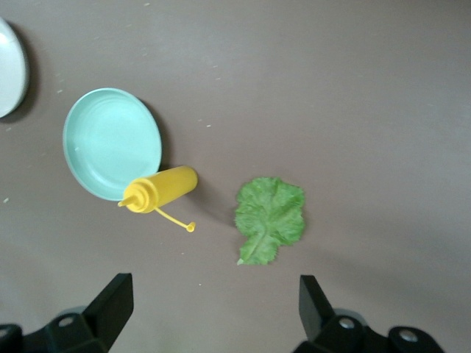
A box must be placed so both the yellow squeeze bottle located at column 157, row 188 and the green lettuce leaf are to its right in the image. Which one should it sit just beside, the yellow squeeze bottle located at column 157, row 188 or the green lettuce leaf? the yellow squeeze bottle
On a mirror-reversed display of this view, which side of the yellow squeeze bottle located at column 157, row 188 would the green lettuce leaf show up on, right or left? left
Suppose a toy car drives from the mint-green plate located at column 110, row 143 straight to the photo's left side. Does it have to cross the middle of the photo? no
